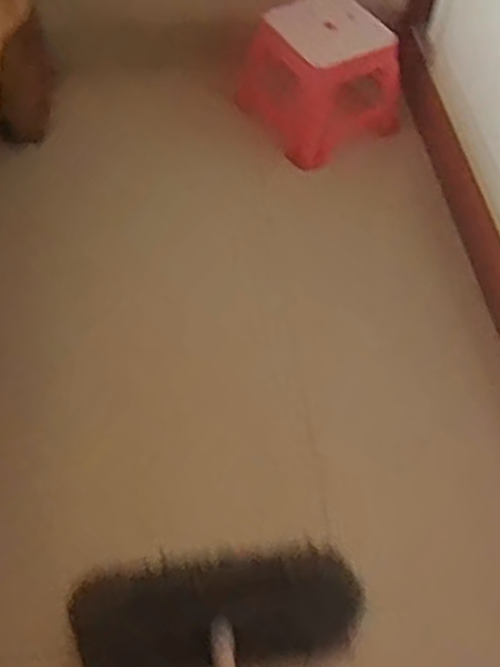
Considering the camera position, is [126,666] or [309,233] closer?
[126,666]

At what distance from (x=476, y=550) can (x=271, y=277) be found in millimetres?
787

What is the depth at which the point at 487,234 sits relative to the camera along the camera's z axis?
59.86 inches

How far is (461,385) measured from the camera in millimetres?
1633

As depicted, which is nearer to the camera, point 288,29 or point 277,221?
point 288,29

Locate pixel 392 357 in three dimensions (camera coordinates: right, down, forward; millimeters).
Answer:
(330, 55, 1714)

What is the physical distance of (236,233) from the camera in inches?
73.87

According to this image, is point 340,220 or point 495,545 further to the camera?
point 340,220

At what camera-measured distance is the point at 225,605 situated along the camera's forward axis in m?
1.128

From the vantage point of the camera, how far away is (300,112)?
5.683 ft

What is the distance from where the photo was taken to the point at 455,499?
1595 mm

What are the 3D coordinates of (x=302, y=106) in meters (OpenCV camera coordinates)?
(0.124, -0.535, 1.716)

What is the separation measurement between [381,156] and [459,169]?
0.699 feet

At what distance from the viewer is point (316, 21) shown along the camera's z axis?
1.634m

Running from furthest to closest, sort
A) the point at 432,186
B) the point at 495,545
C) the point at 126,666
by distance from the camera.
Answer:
the point at 432,186, the point at 495,545, the point at 126,666

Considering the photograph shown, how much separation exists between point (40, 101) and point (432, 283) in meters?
0.974

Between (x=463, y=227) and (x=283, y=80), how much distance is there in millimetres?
545

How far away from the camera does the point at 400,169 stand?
5.795ft

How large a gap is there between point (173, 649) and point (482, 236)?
0.995 metres

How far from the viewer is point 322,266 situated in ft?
6.023

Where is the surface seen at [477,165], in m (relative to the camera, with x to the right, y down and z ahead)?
(0.484, -0.358, 1.542)

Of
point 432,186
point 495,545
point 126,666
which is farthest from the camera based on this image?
point 432,186

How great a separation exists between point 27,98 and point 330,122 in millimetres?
684
